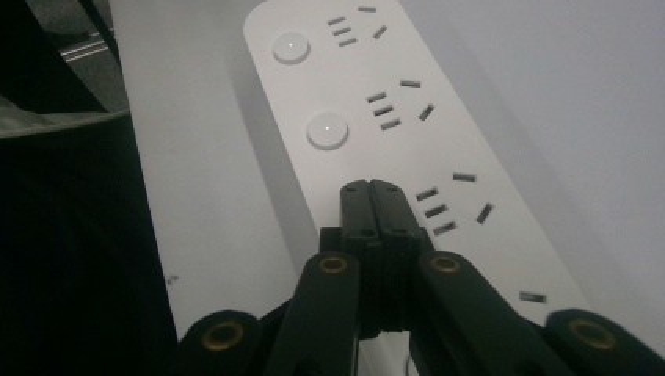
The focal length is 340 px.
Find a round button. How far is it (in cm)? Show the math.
Pixel: (327, 130)
Endpoints: (308, 131), (347, 131)
Size in pixels = 347 - 308 = 39 px
Physical size ≈ 1.4 cm
Depth = focal length * physical size / size in pixels = 340 * 1.4 / 39 = 12.2 cm
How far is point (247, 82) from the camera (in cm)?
17.6
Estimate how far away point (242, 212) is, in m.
0.150
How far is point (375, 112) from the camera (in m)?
0.128
